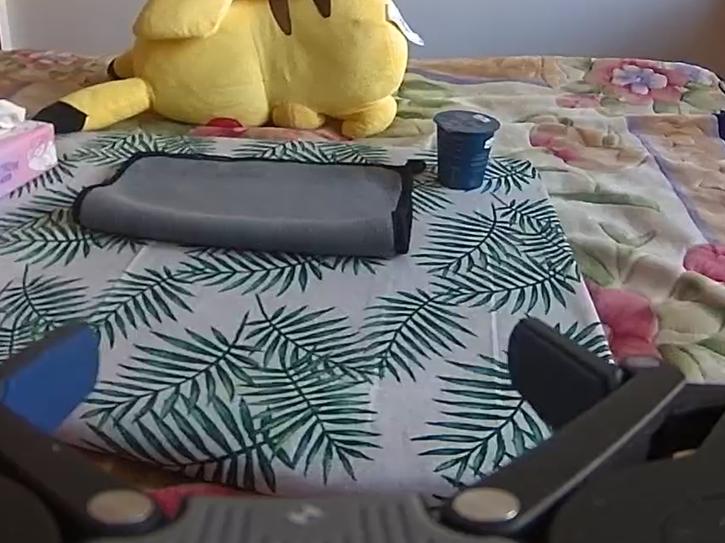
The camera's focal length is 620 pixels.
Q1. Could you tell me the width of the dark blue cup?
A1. 0.052 meters

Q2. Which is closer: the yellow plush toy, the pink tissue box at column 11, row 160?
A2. The pink tissue box

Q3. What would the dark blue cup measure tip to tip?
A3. 0.079 meters

